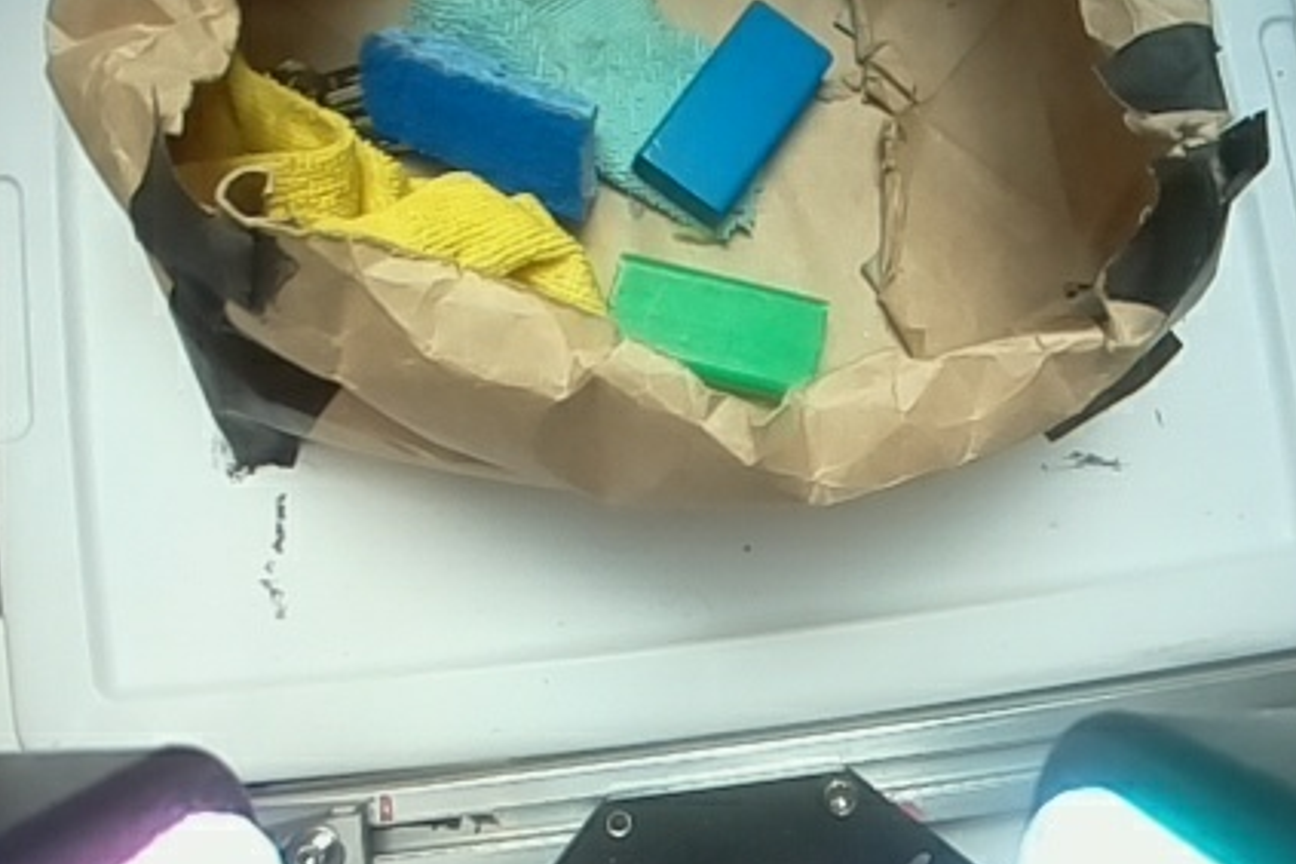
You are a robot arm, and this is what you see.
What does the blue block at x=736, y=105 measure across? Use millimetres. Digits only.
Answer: 30
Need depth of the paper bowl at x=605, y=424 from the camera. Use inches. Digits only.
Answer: 7.4
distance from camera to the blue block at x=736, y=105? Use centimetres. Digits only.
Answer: 28.5
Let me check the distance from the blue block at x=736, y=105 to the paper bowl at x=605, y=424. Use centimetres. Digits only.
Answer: 14.0
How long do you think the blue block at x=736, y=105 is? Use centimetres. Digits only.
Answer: 6.3
